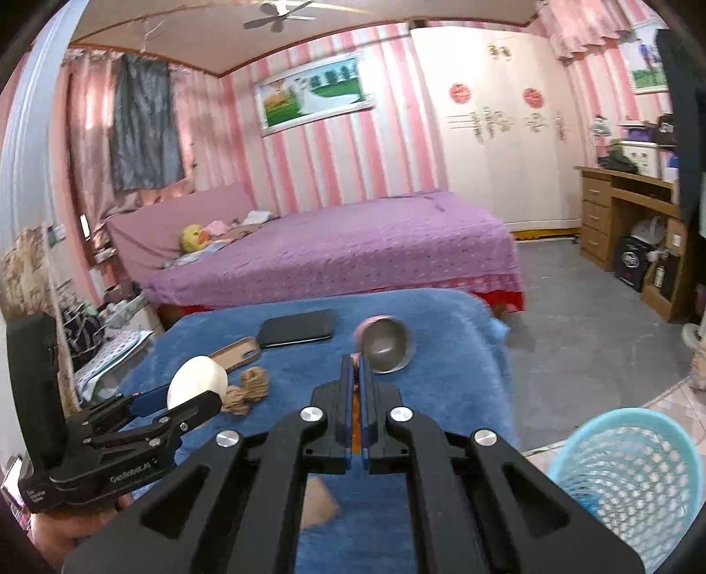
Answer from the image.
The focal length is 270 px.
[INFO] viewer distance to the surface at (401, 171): 267.0 centimeters
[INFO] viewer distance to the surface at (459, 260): 100.5 centimeters
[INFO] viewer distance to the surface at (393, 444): 6.9 centimeters
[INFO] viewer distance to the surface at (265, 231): 208.5 centimeters
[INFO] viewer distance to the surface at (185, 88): 178.8 centimeters
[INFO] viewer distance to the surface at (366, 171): 272.5 centimeters
